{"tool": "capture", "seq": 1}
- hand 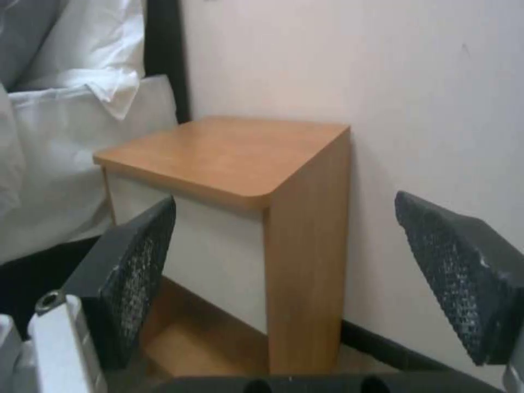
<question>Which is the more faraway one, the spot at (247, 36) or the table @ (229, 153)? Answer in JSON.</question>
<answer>{"result": "spot at (247, 36)"}</answer>
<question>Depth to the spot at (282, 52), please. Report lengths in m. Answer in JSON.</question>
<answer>{"result_m": 0.605}</answer>
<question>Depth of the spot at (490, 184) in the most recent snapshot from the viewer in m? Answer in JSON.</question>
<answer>{"result_m": 0.462}</answer>
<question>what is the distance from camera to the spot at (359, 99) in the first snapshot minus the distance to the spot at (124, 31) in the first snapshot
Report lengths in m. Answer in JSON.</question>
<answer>{"result_m": -0.085}</answer>
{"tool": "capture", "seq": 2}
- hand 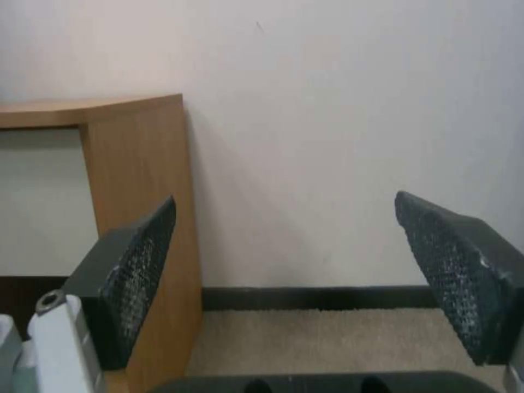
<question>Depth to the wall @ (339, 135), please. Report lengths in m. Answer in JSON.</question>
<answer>{"result_m": 0.630}</answer>
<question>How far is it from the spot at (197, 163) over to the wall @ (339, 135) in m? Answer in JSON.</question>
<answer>{"result_m": 0.350}</answer>
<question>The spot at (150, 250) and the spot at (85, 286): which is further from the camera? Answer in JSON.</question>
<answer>{"result": "spot at (150, 250)"}</answer>
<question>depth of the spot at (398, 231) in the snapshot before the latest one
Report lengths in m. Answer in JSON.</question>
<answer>{"result_m": 0.568}</answer>
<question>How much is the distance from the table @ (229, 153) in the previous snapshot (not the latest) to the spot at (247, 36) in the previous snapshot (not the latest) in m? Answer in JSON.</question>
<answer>{"result_m": 0.303}</answer>
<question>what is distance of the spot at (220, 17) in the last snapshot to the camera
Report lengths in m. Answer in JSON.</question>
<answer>{"result_m": 0.579}</answer>
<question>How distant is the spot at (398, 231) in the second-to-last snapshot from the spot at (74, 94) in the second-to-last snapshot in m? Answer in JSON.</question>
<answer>{"result_m": 0.711}</answer>
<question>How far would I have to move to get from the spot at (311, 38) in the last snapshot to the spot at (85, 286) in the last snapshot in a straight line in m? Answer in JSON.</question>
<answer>{"result_m": 0.601}</answer>
